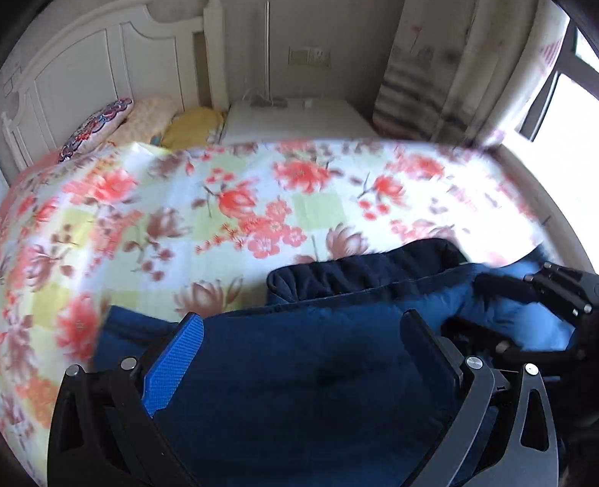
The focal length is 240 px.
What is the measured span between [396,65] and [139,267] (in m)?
0.917

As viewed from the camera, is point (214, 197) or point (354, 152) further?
point (354, 152)

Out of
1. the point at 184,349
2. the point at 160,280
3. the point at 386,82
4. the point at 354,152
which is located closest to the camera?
the point at 184,349

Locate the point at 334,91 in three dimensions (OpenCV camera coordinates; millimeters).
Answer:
(157, -689, 897)

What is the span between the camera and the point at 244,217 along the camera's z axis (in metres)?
0.254

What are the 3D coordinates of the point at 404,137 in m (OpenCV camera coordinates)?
(0.380, -0.387, 0.732)

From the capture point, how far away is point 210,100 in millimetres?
815

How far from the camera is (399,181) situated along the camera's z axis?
0.313 meters

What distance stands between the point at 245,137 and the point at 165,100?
48.2 centimetres

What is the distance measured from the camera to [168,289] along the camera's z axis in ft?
0.648

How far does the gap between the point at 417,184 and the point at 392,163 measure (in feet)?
0.185

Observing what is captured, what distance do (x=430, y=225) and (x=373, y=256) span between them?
0.114 metres

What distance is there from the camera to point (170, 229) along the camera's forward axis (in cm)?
24.0

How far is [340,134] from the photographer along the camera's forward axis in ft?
2.244

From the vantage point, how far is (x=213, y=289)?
0.201m

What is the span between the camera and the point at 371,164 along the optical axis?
0.332 metres

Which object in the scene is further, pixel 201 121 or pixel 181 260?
pixel 201 121

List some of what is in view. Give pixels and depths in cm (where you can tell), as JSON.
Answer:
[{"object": "flowered bed sheet", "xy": [225, 209], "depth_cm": 26.0}, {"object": "white headboard", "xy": [91, 72]}, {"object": "white bedside cabinet", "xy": [297, 118], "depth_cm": 74.3}, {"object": "striped curtain", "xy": [453, 72], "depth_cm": 45.1}, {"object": "folded dark blue quilted jacket", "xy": [320, 377]}, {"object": "bright window", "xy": [575, 91]}]
